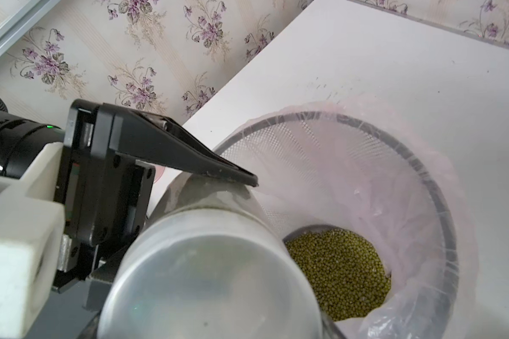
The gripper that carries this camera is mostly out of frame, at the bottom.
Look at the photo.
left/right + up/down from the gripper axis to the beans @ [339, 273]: Right 186 mm, then down 239 mm
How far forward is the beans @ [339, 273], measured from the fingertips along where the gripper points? 255 mm
